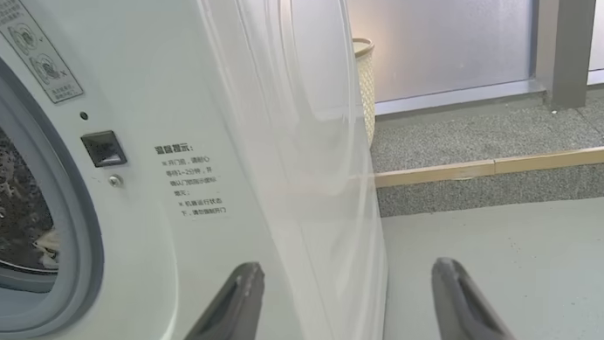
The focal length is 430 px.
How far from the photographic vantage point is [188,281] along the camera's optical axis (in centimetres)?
30.4

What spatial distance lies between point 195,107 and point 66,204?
143 mm

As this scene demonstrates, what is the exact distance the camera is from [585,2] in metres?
0.92

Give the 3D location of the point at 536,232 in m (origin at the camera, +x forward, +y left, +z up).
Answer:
(0.834, -0.480, -0.128)

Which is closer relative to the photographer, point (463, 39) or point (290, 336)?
point (290, 336)

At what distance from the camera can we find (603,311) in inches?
24.37

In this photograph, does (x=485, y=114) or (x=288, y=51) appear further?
(x=485, y=114)

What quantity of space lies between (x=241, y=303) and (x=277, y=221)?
19.5cm

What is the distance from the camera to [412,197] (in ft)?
3.23

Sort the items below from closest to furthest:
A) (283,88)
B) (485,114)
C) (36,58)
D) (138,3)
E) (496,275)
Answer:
(138,3) → (36,58) → (283,88) → (496,275) → (485,114)

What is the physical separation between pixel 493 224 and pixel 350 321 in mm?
571

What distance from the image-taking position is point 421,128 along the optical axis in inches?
43.96

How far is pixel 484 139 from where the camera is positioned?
3.251 feet

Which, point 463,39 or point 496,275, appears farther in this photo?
point 463,39

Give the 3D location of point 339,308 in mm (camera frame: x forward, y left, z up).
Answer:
(414, -36, -136)

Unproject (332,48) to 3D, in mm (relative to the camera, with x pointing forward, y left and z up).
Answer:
(478, -33, 129)

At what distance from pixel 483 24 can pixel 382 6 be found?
25.6cm

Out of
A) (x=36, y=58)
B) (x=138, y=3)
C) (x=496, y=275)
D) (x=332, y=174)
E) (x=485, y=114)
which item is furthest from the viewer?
(x=485, y=114)

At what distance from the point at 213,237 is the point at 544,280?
0.67 m

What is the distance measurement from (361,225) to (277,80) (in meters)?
0.30

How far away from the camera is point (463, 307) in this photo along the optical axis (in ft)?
0.28

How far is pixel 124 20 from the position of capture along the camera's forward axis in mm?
228

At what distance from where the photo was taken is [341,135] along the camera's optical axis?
48.7 cm
